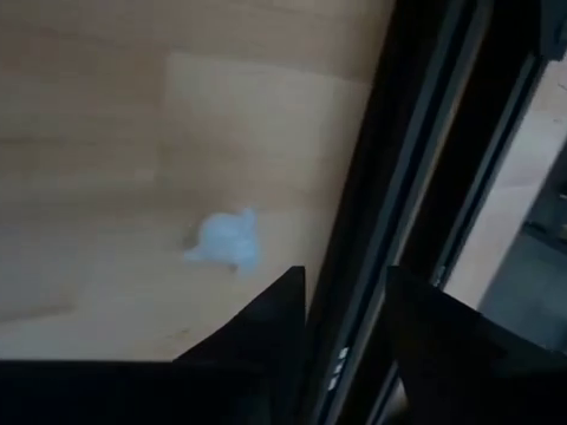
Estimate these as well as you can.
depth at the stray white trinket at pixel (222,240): 0.13 m
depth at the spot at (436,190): 0.17 m
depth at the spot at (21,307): 0.11 m
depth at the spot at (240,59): 0.11 m
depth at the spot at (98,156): 0.10 m
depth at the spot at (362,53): 0.13 m
